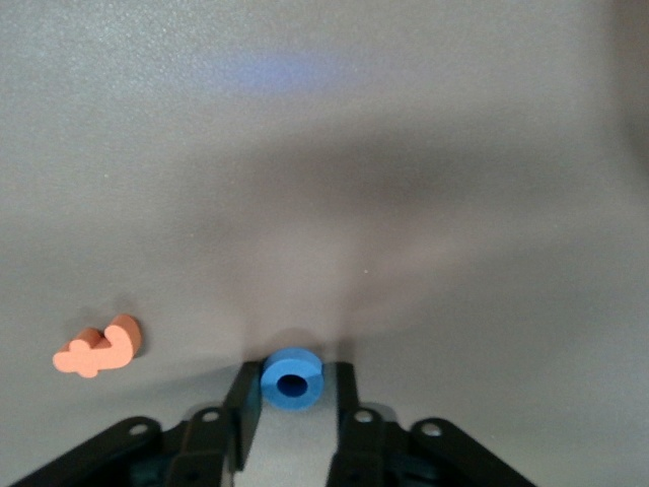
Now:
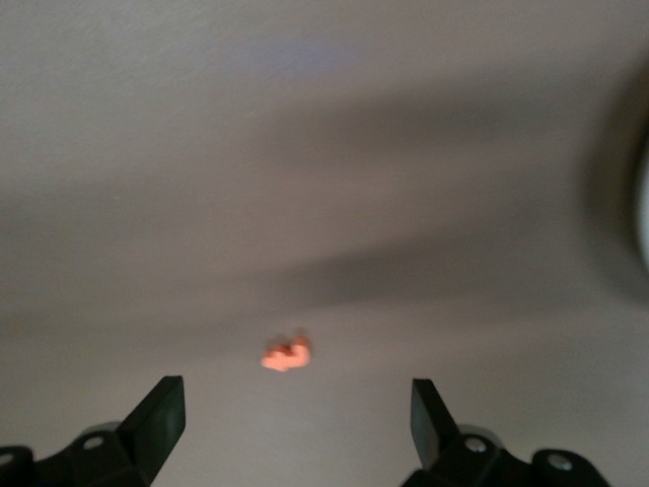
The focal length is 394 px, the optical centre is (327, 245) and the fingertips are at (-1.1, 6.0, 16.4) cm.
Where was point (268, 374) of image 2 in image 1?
[64, 384]
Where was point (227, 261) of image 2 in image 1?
out of view
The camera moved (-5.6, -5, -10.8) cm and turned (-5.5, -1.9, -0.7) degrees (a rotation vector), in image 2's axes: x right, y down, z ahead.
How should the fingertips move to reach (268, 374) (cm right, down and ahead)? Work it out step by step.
Same point in image 1: (64, 384)
Lens distortion: small
With the camera's turn undone = (64, 384) rotated by (5.5, 1.9, 0.7) degrees = (88, 337)
Shift in x = 88 − 268 = -180 px
Pixels from centre = 88 − 327 = -239 px
Depth = (focal length × move right − pixels from centre × move ahead) / shift = (394 × (-5.6) − (-239) × (-10.8)) / (-180) = (-2206.4 − 2581.2) / (-180) = -4787.6 / (-180) = 26.6 cm
Right of the camera = (x − centre x) × depth / focal length = (268 − 327) × 26.6 / 394 = -4.0 cm
Down from the camera = (y − centre y) × depth / focal length = (374 − 245) × 26.6 / 394 = 8.7 cm
Offset = (right, down, depth) − fingertips = (-4.0, 8.7, 26.6) − (-1.1, 6.0, 16.4) = (-2.9, 2.7, 10.2) cm
Is that point where the fingertips would close? no
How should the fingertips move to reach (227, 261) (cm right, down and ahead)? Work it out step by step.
Same point in image 1: out of view, so can't triangulate
Estimated depth ≈ 23.6 cm
Right of the camera = (x − centre x) × depth / focal length = (227 − 327) × 23.6 / 394 = -6.0 cm
Down from the camera = (y − centre y) × depth / focal length = (261 − 245) × 23.6 / 394 = 1.0 cm
Offset = (right, down, depth) − fingertips = (-6.0, 1.0, 23.6) − (-1.1, 6.0, 16.4) = (-4.9, -5.0, 7.2) cm
Is that point where the fingertips would close? no
